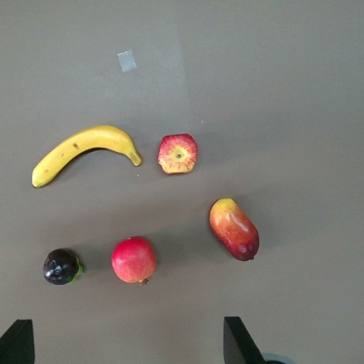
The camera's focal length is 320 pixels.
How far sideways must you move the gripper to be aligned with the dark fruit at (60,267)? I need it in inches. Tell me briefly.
Around 5.7 inches left.

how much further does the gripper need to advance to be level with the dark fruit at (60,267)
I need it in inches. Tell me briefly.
Approx. 15.0 inches.

